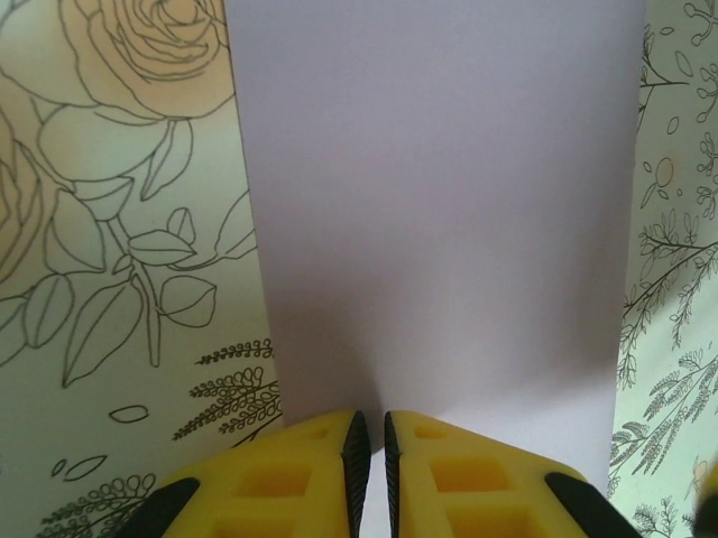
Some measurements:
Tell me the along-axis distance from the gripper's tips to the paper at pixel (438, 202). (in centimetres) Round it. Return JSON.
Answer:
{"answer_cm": 2}
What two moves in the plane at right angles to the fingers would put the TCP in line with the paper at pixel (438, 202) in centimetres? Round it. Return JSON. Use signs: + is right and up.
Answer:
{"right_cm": 1, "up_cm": 4}
